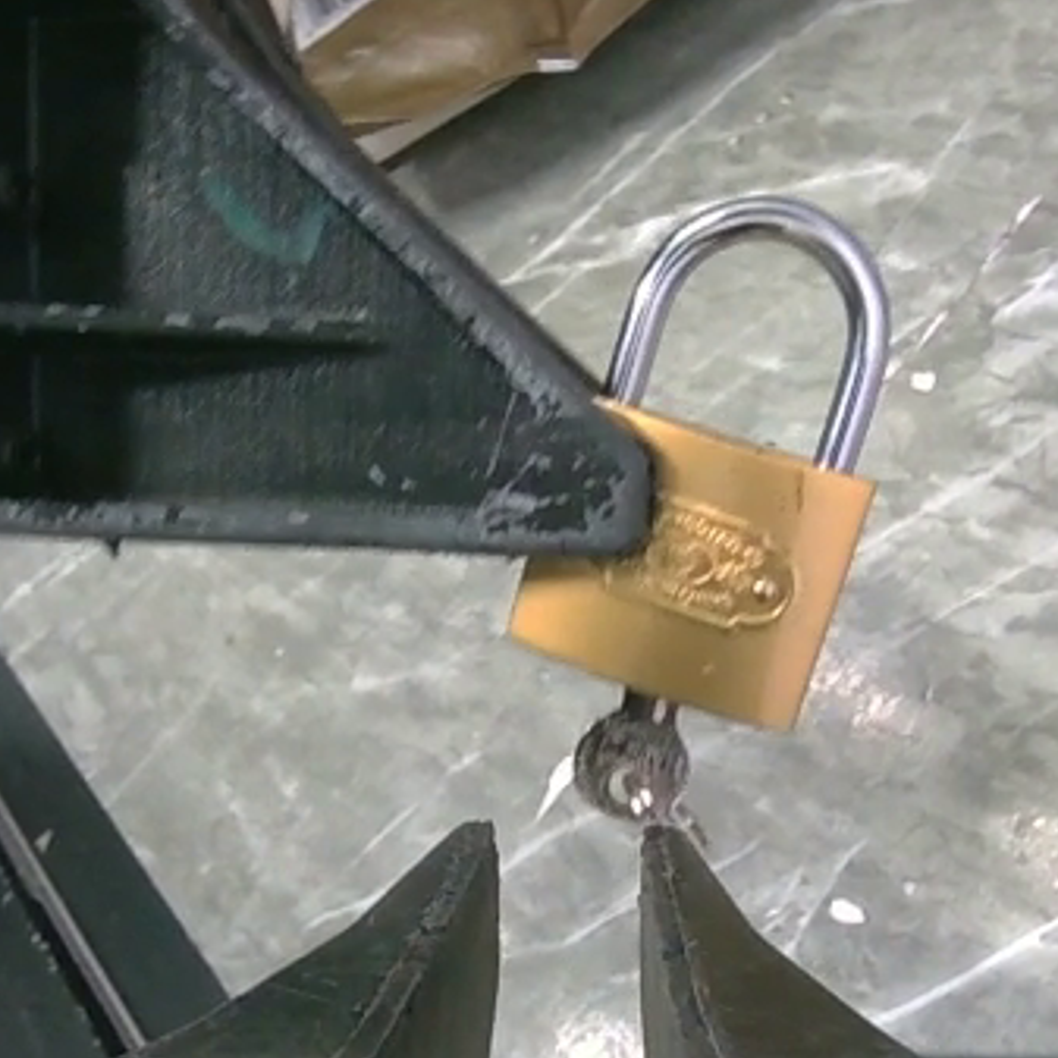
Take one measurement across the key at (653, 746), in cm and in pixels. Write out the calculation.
Actual size ≈ 1.5 cm
Edges: (631, 820), (668, 700)
Apparent size = √((668 − 631)² + (820 − 700)²) = 126 px
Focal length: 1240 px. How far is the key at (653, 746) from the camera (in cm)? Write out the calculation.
Distance from the camera = focal length × actual size / apparent size = 1240 × 1.5 / 126 = 14.8 cm
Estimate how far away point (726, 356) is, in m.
0.362
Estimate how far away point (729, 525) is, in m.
0.137
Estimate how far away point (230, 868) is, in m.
0.380
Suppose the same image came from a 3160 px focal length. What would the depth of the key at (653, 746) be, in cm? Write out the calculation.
Distance from the camera = focal length × actual size / apparent size = 3160 × 1.5 / 126 = 37.6 cm
